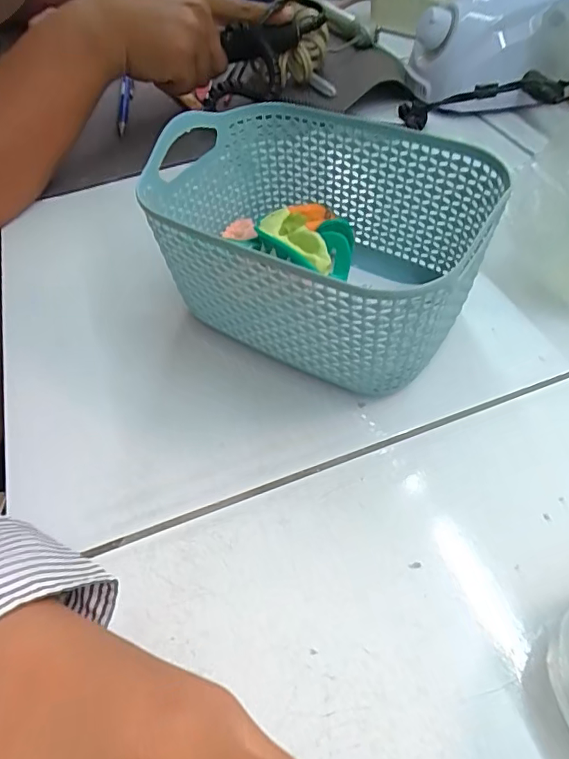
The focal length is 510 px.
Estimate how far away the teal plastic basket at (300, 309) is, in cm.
27.7
